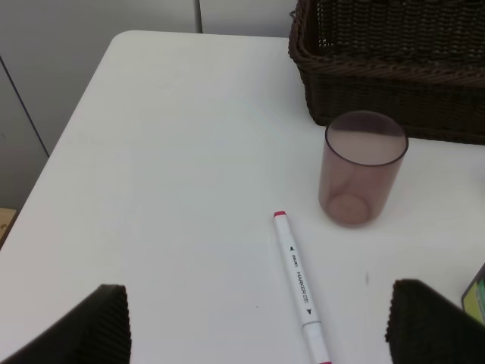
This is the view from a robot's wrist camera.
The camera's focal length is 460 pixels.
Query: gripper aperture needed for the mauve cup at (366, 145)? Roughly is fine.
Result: It's about 58 mm across.
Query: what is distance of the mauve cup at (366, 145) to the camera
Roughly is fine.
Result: Estimated at 371 mm.
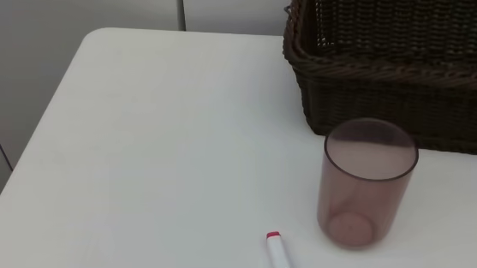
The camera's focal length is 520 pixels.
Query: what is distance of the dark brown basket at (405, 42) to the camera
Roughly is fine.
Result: Estimated at 570 mm.
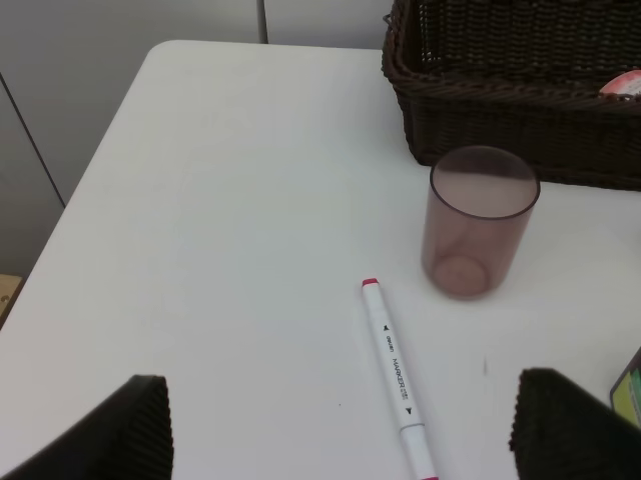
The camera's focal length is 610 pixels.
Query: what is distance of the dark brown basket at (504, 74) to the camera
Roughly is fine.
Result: Estimated at 578 mm.
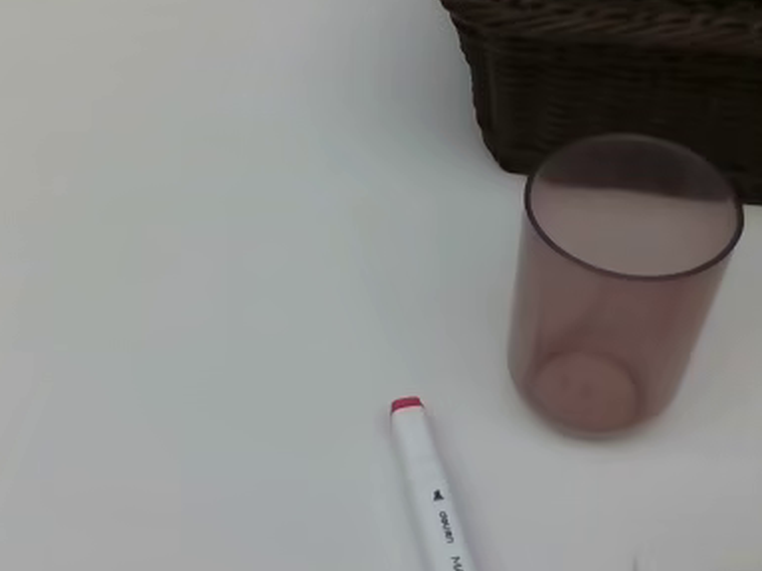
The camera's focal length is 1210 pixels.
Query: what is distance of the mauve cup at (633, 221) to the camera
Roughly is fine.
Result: Estimated at 371 mm.
